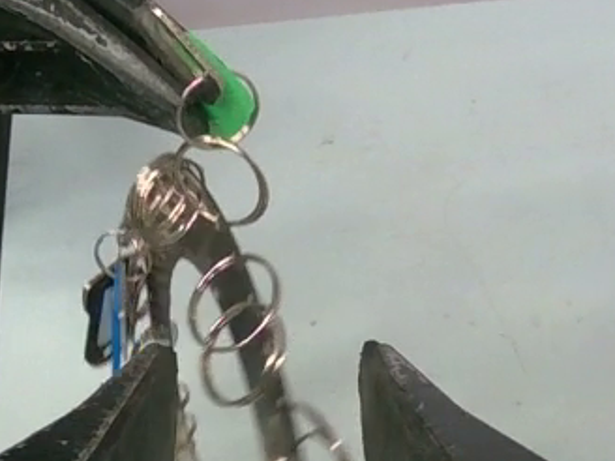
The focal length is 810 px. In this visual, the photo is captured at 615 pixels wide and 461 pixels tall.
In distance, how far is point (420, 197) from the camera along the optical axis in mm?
575

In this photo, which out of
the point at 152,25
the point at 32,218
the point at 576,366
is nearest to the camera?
the point at 152,25

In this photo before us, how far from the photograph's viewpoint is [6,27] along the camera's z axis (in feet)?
0.624

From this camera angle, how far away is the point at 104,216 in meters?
0.557

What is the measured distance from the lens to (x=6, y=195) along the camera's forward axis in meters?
0.571

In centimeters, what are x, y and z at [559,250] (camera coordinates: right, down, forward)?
(16.6, 1.4, 54.3)

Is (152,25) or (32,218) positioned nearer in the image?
(152,25)

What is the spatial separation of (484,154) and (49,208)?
1.046ft

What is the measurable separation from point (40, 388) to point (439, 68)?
1.360ft

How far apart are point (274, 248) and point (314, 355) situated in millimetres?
90

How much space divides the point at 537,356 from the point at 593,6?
1.330 feet

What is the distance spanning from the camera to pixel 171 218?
173 millimetres

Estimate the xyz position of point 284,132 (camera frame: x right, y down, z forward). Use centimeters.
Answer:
(-1.9, -7.5, 62.2)

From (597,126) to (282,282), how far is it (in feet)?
0.945

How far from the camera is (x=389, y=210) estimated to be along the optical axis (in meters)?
0.565

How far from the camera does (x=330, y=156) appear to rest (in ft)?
1.982

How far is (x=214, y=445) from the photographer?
1.429 feet

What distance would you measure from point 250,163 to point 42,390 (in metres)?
0.221

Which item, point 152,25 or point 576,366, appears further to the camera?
point 576,366

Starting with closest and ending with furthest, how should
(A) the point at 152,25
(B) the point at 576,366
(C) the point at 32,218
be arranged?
(A) the point at 152,25
(B) the point at 576,366
(C) the point at 32,218

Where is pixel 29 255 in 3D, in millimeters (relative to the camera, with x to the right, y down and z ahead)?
(-187, 17, 532)

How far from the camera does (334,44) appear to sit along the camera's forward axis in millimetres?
707
